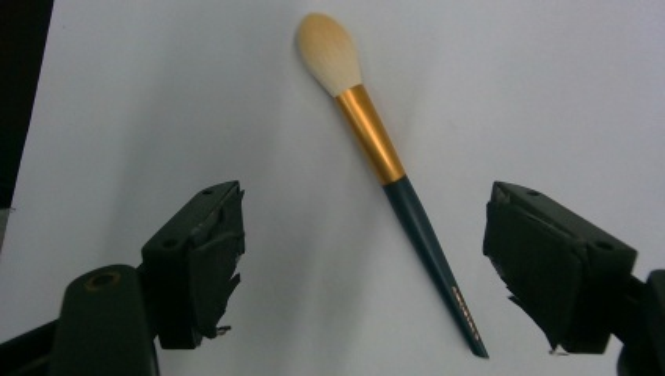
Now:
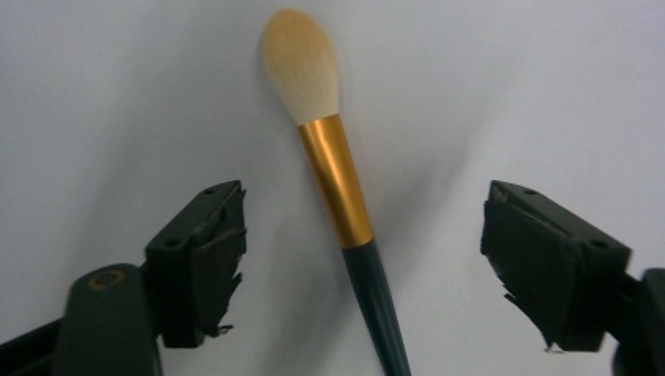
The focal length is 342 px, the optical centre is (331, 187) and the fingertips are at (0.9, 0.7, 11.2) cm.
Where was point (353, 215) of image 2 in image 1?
[386, 158]
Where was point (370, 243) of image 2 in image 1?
[404, 179]
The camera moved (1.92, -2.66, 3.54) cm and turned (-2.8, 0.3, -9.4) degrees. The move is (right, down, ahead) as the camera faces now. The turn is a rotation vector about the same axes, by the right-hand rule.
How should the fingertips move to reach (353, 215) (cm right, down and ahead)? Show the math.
Match in image 1: (386, 158)
Lens distortion: small
Corrected for the turn = (386, 158) rotated by (2.8, -0.3, 9.4) degrees = (390, 150)
Parallax in y = 150 − 215 = -65 px
Pixels from centre = 150 − 187 = -37 px
Depth = (focal length × move down − pixels from centre × move ahead) ÷ parallax = (342 × (-2.66) − (-37) × 3.54) ÷ (-65) = (-909.72 − (-130.98)) ÷ (-65) = -778.74 ÷ (-65) = 12.0 cm
Right of the camera = (x − centre x) × depth ÷ focal length = (353 − 331) × 12.0 ÷ 342 = 0.8 cm
Down from the camera = (y − centre y) × depth ÷ focal length = (215 − 187) × 12.0 ÷ 342 = 1.0 cm
Offset = (right, down, depth) − fingertips = (0.8, 1.0, 12.0) − (0.9, 0.7, 11.2) = (-0.1, 0.3, 0.8) cm
Would closing now pinch that exact spot? maybe
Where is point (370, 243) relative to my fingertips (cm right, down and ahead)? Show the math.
Match in image 1: (404, 179)
Lens distortion: small
Corrected for the turn = (404, 179) rotated by (2.8, -0.3, 9.4) degrees = (404, 174)
Parallax in y = 174 − 243 = -69 px
Pixels from centre = 174 − 187 = -13 px
Depth = (focal length × move down − pixels from centre × move ahead) ÷ parallax = (342 × (-2.66) − (-13) × 3.54) ÷ (-69) = (-909.72 − (-46.02)) ÷ (-69) = -863.7 ÷ (-69) = 12.5 cm
Right of the camera = (x − centre x) × depth ÷ focal length = (370 − 331) × 12.5 ÷ 342 = 1.4 cm
Down from the camera = (y − centre y) × depth ÷ focal length = (243 − 187) × 12.5 ÷ 342 = 2.0 cm
Offset = (right, down, depth) − fingertips = (1.4, 2.0, 12.5) − (0.9, 0.7, 11.2) = (0.5, 1.3, 1.3) cm
Would closing now pinch that exact spot? maybe
